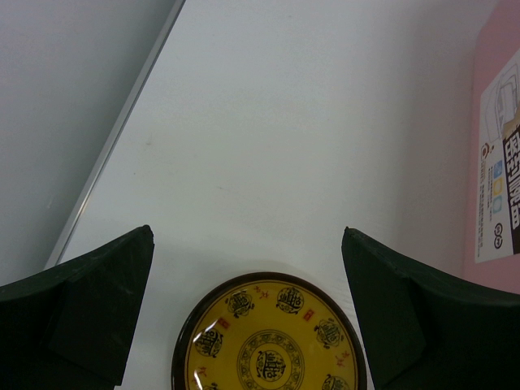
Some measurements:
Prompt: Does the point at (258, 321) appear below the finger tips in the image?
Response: yes

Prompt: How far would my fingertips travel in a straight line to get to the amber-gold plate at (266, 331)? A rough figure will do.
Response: 15 cm

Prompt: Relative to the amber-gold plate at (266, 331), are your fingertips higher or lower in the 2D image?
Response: higher

